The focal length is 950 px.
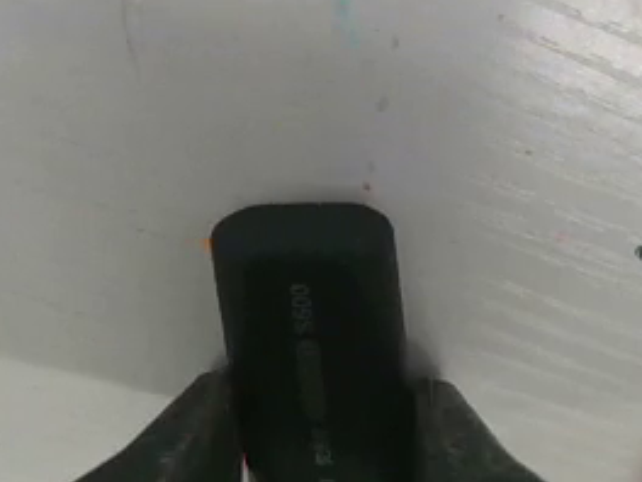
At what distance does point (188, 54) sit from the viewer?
11.4cm

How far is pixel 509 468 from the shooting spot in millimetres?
101

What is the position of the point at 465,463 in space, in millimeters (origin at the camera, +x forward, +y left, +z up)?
(103, -16, -25)

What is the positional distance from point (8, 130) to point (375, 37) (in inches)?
1.87

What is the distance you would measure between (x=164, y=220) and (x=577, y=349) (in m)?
0.063

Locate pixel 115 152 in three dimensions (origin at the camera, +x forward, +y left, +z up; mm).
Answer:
(123, 26, 11)

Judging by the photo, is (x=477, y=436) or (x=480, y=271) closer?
(x=477, y=436)

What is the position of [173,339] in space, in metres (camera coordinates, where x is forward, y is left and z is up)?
(0.141, 0.022, -0.015)

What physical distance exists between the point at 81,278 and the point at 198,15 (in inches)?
1.72

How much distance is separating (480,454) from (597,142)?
4.2cm

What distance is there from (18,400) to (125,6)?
69mm

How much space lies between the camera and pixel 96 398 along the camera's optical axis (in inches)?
5.86

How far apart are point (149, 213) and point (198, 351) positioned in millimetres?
25

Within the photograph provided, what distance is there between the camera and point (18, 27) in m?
0.113

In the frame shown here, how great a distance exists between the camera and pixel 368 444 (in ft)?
0.444

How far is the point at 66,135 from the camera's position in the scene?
4.78 inches

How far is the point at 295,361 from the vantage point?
5.10 inches

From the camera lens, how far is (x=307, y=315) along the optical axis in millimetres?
126

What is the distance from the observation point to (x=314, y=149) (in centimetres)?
12.2
